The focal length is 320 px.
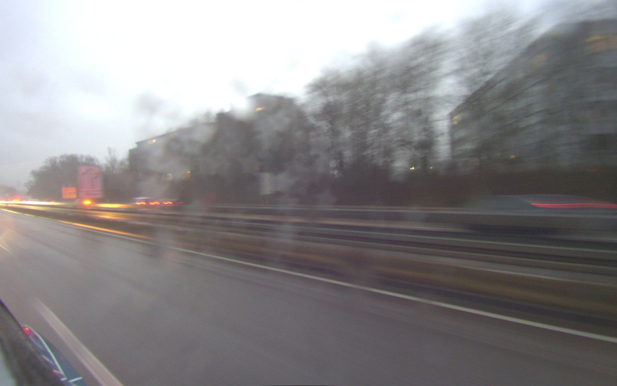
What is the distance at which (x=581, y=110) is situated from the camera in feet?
62.5

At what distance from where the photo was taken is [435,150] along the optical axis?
92.2 feet

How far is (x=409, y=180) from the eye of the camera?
95.8 ft

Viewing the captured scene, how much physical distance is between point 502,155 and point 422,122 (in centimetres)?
617

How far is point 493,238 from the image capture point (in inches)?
215

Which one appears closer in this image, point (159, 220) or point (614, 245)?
point (614, 245)

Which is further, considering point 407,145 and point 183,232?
point 407,145

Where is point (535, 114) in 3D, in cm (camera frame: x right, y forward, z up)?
(1499, 2075, 489)

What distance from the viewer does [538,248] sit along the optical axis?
14.8 feet

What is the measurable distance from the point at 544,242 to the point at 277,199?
2593 centimetres

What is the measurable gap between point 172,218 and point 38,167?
12876mm

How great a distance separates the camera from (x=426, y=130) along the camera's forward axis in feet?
84.0

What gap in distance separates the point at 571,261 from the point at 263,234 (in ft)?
20.0

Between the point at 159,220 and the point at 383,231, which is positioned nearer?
the point at 383,231

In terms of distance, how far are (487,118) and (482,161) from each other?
3.19 m

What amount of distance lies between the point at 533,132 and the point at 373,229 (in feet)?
55.9

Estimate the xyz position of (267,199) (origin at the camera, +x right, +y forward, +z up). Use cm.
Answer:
(-396, 3473, -79)

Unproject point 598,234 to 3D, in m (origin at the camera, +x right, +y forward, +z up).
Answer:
(4.03, 4.38, -0.57)

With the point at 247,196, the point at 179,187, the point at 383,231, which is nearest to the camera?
the point at 383,231

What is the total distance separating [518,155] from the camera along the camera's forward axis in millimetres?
23180

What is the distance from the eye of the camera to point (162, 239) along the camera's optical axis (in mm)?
11376

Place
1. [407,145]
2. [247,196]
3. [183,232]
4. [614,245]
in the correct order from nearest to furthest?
1. [614,245]
2. [183,232]
3. [407,145]
4. [247,196]

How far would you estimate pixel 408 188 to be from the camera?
95.5 ft
